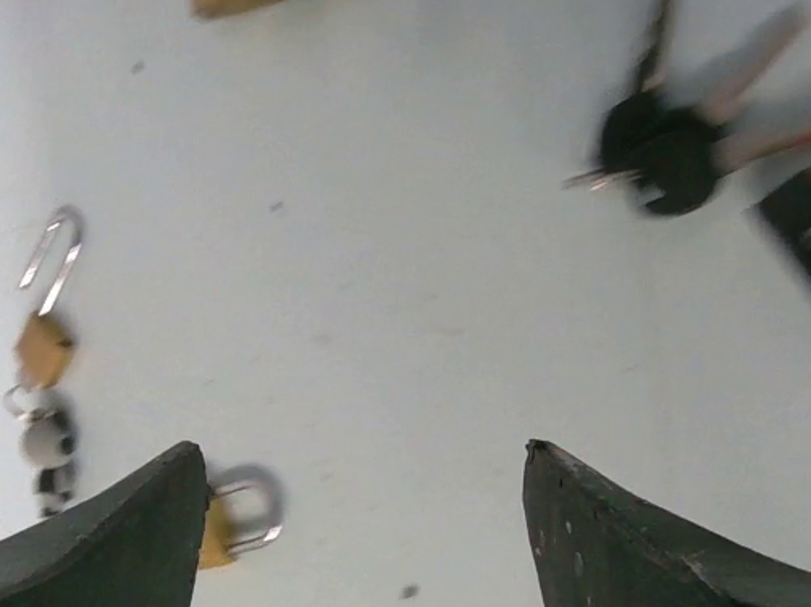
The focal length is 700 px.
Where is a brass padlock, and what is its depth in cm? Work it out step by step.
Location: (226, 541)
Edges: (241, 481), (241, 552)
Size in the image = 552 - 481 = 71 px
Actual size ≈ 3.2 cm
Depth = focal length * actual size / size in the image = 700 * 3.2 / 71 = 31.5 cm
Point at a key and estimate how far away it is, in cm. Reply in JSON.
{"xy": [672, 150], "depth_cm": 18.5}
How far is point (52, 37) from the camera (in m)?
0.323
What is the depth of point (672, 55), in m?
0.193
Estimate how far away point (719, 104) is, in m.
0.189
